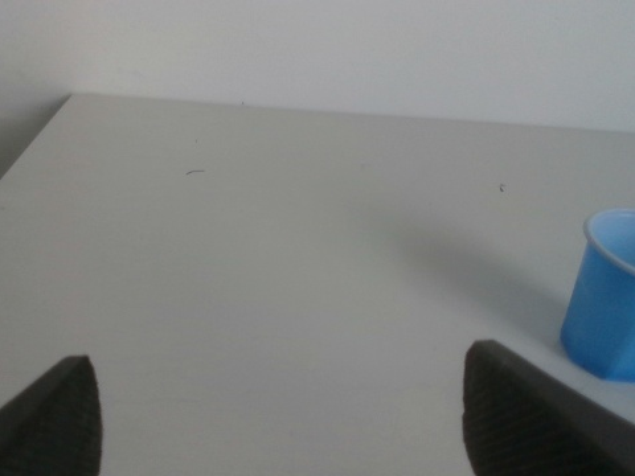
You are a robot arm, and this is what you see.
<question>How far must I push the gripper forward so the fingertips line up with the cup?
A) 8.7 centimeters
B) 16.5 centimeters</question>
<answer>B</answer>
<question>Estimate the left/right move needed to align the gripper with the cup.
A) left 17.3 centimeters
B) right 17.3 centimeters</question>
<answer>B</answer>
